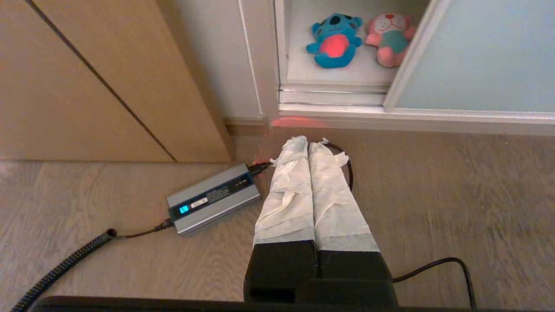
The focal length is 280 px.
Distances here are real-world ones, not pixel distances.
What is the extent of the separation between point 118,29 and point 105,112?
24.4 cm

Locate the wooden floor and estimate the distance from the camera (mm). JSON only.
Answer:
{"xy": [455, 195], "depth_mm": 743}

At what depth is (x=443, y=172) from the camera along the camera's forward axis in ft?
2.53

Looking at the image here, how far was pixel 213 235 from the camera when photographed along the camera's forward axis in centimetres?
72.9

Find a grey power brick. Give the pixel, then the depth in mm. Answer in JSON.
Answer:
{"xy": [212, 198], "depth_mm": 717}

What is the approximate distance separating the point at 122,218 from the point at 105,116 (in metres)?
0.31

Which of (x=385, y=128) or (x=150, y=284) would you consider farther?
(x=385, y=128)

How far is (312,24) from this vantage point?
0.91 m

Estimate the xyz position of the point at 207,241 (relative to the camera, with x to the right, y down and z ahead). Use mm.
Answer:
(-177, 213, 724)

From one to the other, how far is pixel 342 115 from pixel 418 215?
0.33 m

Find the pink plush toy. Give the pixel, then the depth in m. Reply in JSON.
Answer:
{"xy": [388, 39], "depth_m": 0.781}

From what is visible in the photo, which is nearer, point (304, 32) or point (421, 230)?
point (421, 230)

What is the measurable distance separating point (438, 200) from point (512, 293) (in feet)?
0.82

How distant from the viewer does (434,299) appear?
64.2 centimetres

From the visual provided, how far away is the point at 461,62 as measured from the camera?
60.8cm

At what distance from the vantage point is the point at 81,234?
0.75 meters

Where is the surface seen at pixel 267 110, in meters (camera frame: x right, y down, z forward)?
(-0.026, -0.132, 0.784)

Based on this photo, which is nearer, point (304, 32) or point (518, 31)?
point (518, 31)

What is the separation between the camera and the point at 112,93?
521mm

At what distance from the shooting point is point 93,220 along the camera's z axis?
2.518 feet
